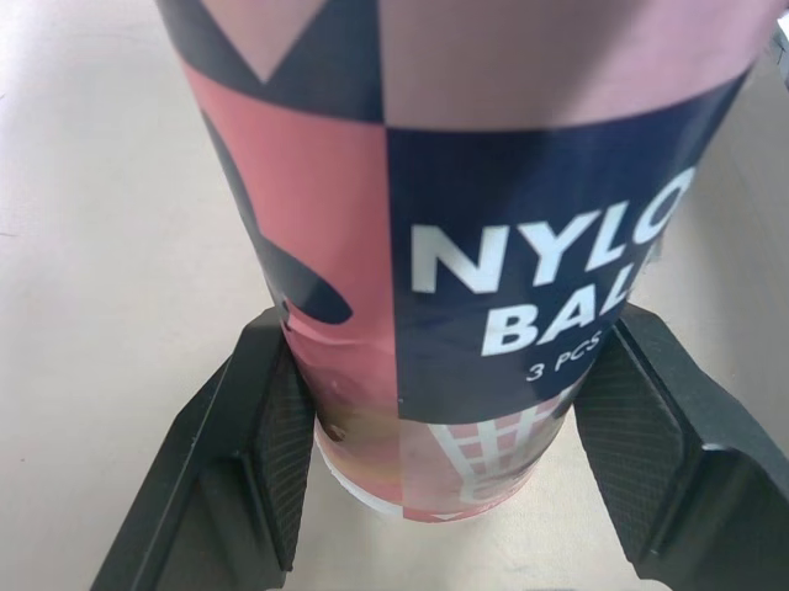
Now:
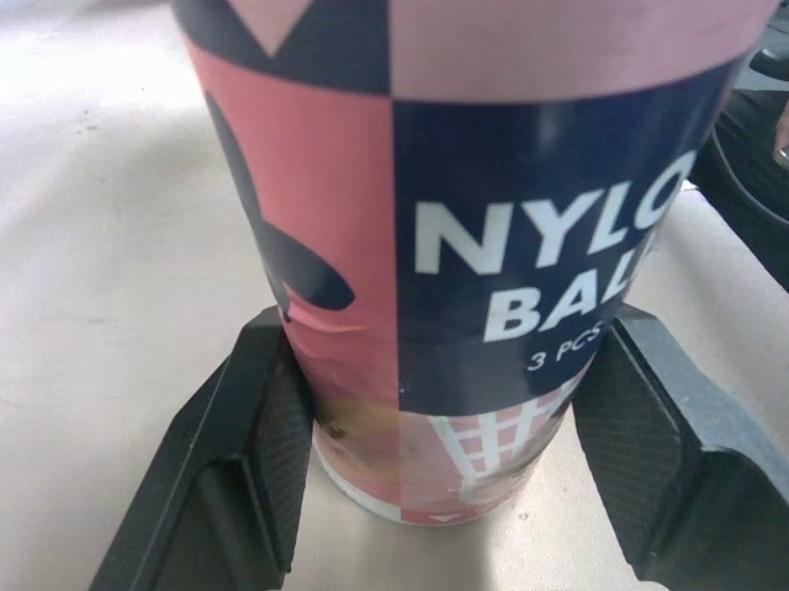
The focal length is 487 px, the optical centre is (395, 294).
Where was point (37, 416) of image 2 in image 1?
[156, 63]
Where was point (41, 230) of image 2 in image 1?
out of view
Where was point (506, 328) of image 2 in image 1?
moved
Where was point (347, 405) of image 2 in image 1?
on the gripper
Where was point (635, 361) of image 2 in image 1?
on the gripper
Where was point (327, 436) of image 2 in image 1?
on the gripper
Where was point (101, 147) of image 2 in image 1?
out of view
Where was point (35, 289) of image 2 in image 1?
out of view
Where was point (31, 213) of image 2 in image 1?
out of view
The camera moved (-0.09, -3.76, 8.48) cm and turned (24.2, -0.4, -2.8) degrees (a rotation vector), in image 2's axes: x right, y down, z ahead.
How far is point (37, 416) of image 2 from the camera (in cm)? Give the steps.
In image 1: (156, 63)
Lens distortion: small
Without the rotation = (156, 63) rotated by (-24.2, 0.4, 2.8) degrees = (189, 274)
Disparity in x = 189 − 37 = 152 px
Pixels from centre = 189 − 395 = -206 px
Depth = (focal length × move right − pixels from centre × move ahead) ÷ disparity = (487 × (-0.09) − (-206) × 8.48) ÷ 152 = (-43.83 − (-1746.88)) ÷ 152 = 1703.05 ÷ 152 = 11.2 cm
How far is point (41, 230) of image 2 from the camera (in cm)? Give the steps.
In image 1: out of view, so can't triangulate
Depth ≈ 15.4 cm
